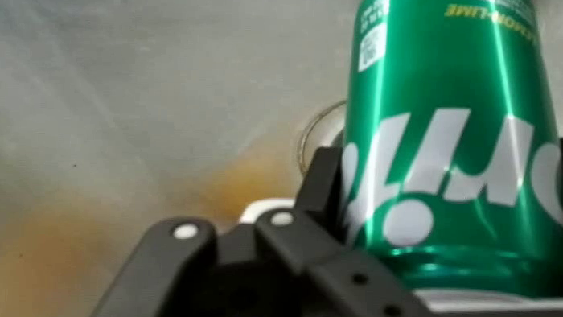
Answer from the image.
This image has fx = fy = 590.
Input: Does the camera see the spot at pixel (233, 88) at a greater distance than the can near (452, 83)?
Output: yes
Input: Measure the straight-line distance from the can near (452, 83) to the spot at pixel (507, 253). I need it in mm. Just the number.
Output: 40
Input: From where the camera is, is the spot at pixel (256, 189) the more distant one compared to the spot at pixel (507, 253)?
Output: yes
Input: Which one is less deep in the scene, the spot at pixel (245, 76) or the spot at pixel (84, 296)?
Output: spot at pixel (245, 76)
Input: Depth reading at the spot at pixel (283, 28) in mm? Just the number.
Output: 194
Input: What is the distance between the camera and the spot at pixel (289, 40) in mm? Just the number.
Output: 198
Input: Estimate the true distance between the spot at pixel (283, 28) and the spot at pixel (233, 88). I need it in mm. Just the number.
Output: 39
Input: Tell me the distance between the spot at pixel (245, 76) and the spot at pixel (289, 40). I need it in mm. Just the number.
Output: 26
